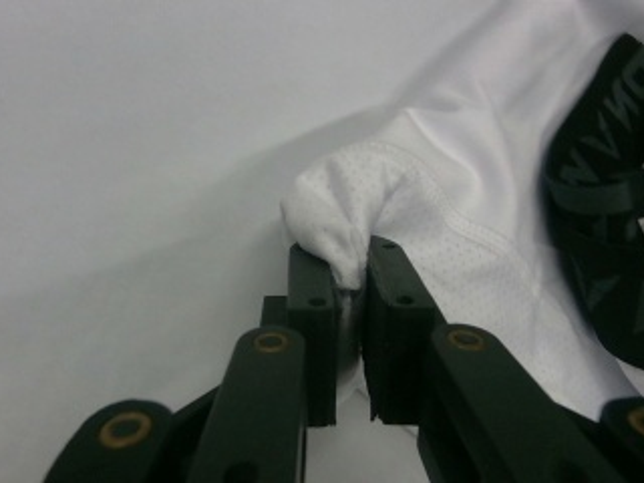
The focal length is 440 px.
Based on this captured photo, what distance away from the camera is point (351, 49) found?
15.0cm

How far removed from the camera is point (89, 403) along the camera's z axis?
0.098m

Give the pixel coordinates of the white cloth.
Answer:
(443, 202)

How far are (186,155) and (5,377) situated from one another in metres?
0.068

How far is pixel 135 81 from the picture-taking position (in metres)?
0.120

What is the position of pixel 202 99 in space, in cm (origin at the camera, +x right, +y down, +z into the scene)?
(-3.5, -4.1, 12.6)

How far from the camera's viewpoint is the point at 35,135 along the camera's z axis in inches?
4.22

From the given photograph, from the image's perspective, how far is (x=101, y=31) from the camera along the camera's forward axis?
12.0 cm

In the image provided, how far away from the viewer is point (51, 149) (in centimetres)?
10.8

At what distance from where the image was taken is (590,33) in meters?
0.202

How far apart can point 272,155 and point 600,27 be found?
0.178 metres

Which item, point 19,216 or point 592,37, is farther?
point 592,37

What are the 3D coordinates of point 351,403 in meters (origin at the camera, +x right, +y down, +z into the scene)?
(0.008, 0.045, 0.121)

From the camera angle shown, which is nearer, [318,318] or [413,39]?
[318,318]

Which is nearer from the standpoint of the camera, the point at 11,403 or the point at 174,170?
the point at 11,403

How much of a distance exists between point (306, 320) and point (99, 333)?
0.188 ft

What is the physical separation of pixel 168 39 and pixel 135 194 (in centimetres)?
4.9

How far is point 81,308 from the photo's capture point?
0.102 meters
